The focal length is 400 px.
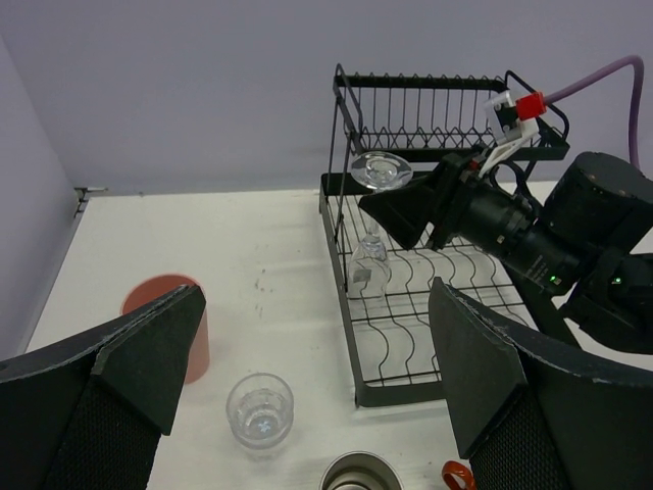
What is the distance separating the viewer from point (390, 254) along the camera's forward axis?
0.651 m

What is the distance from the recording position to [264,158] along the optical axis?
758 mm

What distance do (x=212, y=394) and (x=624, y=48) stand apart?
89.3 cm

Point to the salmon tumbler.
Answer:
(148, 292)

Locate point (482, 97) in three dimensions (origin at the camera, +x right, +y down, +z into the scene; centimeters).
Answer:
(27.7, -28.0, 73.5)

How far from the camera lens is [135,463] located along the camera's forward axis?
4.10 inches

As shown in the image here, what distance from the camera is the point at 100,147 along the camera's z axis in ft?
2.279

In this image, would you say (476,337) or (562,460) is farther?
(476,337)

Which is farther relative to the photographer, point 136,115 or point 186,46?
point 136,115

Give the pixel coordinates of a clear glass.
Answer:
(259, 407)

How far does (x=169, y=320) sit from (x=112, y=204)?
690mm

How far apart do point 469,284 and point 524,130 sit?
33.8 centimetres

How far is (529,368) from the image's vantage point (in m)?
0.082

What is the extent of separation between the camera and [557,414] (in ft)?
0.233

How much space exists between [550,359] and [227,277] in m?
0.575

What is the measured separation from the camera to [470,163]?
0.351m

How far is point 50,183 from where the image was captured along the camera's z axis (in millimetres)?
667

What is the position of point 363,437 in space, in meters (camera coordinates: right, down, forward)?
(0.036, 0.221, 0.462)
